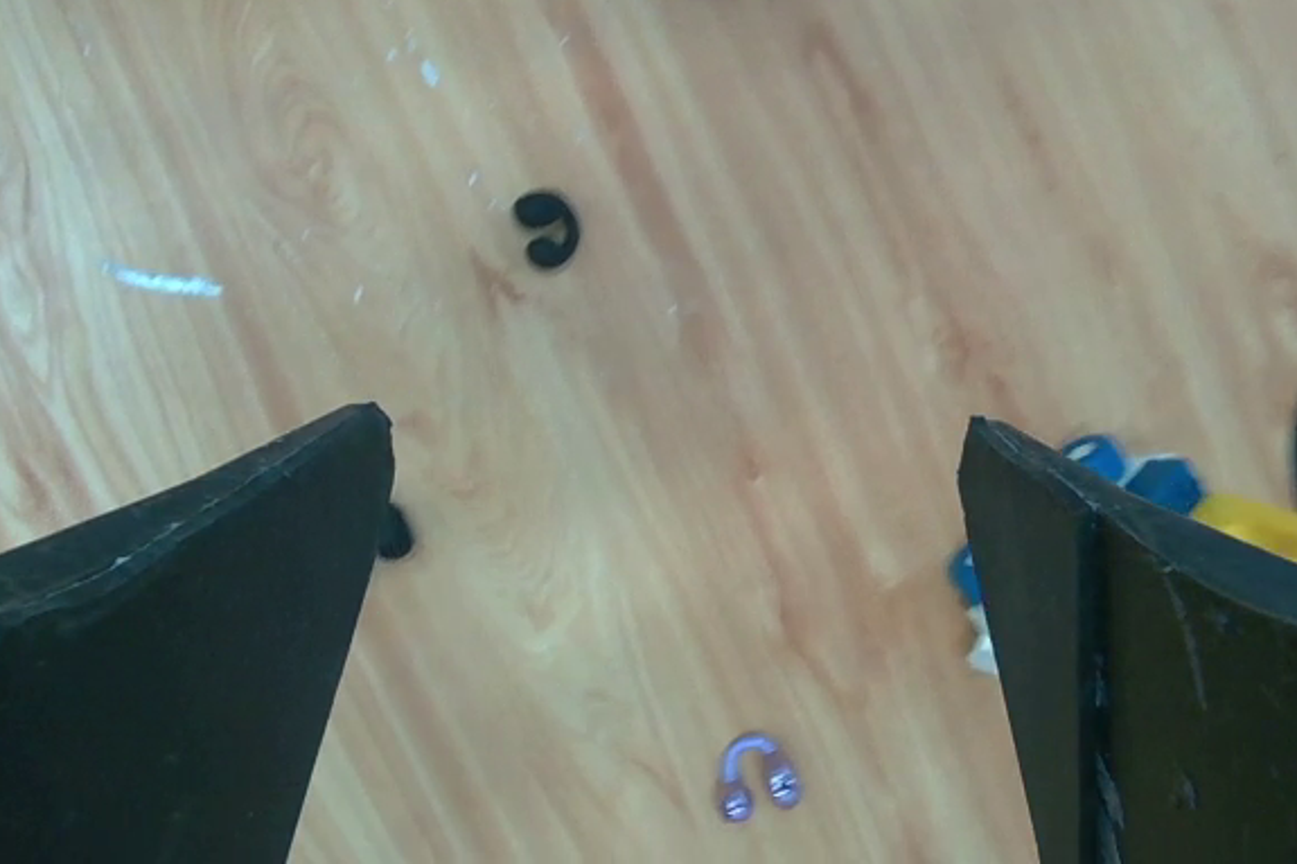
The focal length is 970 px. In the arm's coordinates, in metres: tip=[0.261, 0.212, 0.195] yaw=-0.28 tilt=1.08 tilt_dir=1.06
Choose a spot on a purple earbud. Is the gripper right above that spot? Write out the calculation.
Purple earbud: pixel (756, 745)
Spot straight below the gripper: (478, 453)
Offset right in the image ≈ 0.096 m
Offset up in the image ≈ -0.100 m
Image right, in the arm's axes = (cos(yaw), sin(yaw)) = (cos(-0.28), sin(-0.28)) = (0.961, -0.276)
Image up, in the arm's axes = (-sin(yaw), cos(yaw)) = (0.276, 0.961)
Move = offset right × image right + offset up × image up = 0.096 × (0.961, -0.276) + (-0.100) × (0.276, 0.961) = (0.065, -0.123) m
Goal = tip + move = (0.261, 0.212) + (0.065, -0.123) = (0.326, 0.089) m
Length of the move = √(0.065² + (-0.123)²) = 0.139 m
Lined up (within 0.02 m)? 0.139 ≥ 0.02, so no
